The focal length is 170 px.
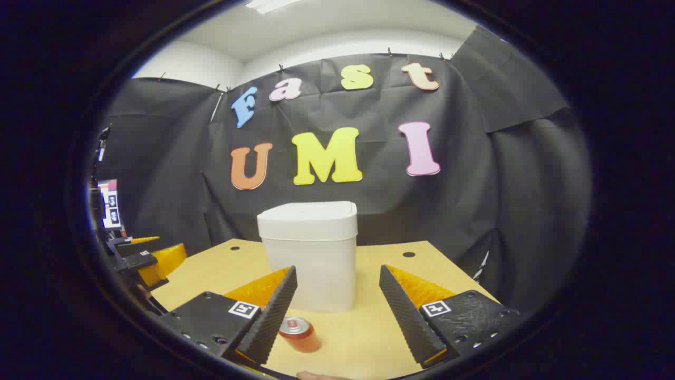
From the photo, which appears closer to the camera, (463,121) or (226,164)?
(463,121)

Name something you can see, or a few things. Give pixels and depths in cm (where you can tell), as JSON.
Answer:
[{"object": "bin", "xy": [308, 259], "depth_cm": 30.1}, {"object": "red pop can", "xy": [299, 333]}]

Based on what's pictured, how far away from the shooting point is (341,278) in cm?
30.8

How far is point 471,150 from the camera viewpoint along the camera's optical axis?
62.5 cm

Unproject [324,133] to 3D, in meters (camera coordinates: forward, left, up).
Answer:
(0.809, 0.079, 0.361)

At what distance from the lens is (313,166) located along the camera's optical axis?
826 mm

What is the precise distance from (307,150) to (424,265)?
80.1cm

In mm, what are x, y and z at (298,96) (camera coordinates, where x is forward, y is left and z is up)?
(833, 246, 681)

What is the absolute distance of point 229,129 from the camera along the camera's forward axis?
0.910m

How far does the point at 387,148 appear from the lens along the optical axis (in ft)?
2.457

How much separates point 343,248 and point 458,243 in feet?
2.434

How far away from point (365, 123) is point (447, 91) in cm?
54.9

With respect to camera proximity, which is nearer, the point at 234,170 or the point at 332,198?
the point at 332,198

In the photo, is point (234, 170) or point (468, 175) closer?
point (468, 175)

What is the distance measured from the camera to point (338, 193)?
814 millimetres

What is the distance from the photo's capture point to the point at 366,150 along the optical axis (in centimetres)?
77.5

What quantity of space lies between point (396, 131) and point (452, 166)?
1.101 ft

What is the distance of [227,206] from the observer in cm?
90.4
